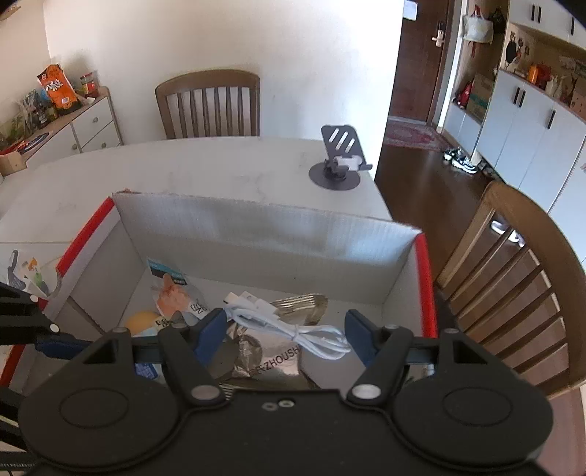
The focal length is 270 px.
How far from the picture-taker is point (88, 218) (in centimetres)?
36.0

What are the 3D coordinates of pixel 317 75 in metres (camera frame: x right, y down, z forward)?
(0.120, -0.721, 0.955)

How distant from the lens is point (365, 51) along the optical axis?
854mm

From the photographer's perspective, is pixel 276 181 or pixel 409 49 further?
pixel 409 49

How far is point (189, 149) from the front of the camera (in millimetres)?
485

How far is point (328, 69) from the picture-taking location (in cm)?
93.0

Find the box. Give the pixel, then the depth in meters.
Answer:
(256, 234), 0.225 meters

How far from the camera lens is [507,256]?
127.7cm

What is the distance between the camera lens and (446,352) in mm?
68

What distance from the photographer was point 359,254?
218 mm

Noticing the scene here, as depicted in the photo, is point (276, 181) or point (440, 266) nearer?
point (276, 181)

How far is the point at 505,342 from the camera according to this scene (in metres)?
0.848

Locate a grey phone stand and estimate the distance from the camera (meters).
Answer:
[339, 165], 0.363 meters

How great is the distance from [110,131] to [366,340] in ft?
4.605

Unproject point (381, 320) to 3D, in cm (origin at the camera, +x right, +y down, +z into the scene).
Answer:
(9.3, 7.0, 25.5)

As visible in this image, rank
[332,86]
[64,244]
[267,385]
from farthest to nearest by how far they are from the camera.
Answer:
[332,86] > [64,244] > [267,385]

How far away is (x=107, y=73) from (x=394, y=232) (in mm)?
1382

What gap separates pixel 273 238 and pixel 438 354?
170 millimetres

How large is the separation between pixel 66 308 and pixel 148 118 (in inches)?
48.05

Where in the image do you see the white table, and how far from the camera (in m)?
(183, 172), 0.433 m

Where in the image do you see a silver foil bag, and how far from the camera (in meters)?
[271,363], 0.191 meters

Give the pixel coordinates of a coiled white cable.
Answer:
(289,326)
